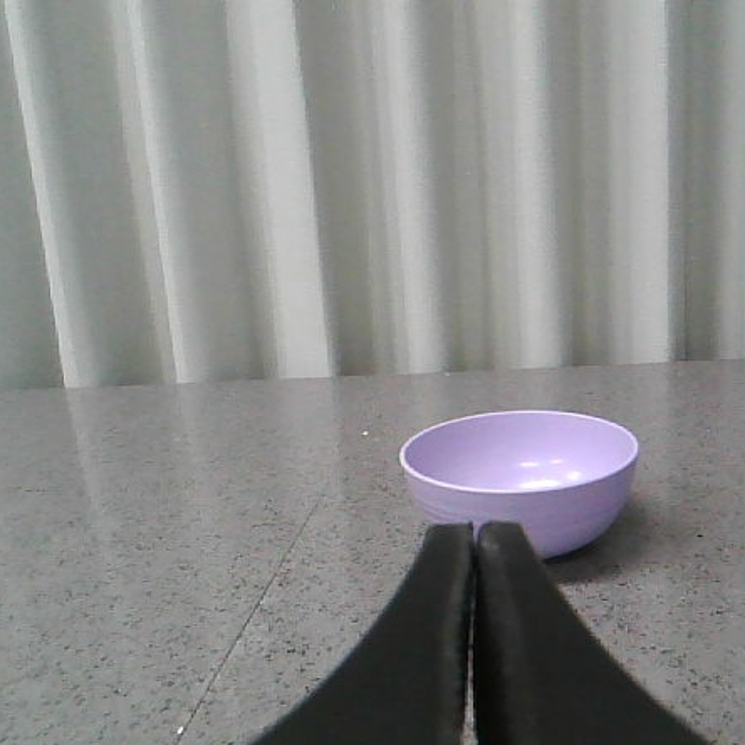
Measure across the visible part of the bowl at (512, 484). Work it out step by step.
Real size ≈ 11.3 cm
Edge pixels: (408, 484), (630, 484)
Apparent size = 630 - 408 = 222 px
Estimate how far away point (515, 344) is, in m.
0.890
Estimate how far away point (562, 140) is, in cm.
83.2
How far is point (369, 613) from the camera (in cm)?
40.5
